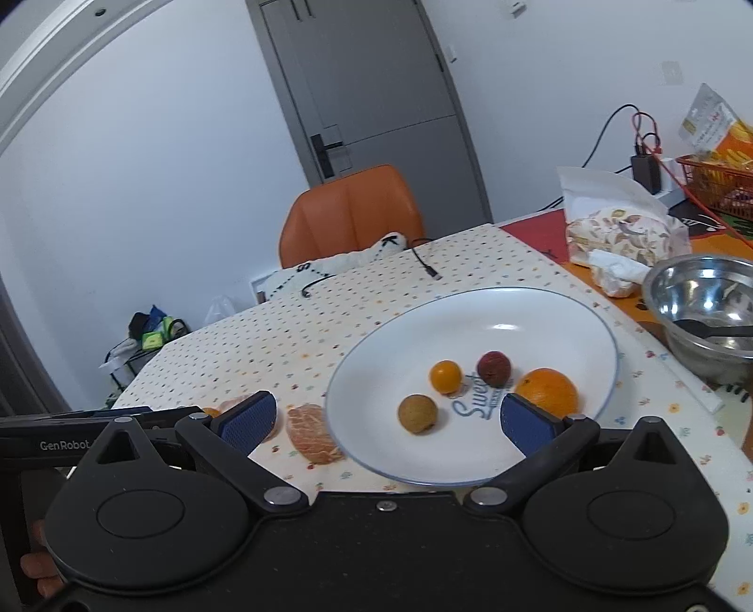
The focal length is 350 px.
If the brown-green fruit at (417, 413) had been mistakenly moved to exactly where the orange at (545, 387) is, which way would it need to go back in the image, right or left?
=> left
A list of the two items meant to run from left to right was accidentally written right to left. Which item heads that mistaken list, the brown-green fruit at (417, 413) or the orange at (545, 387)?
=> the orange
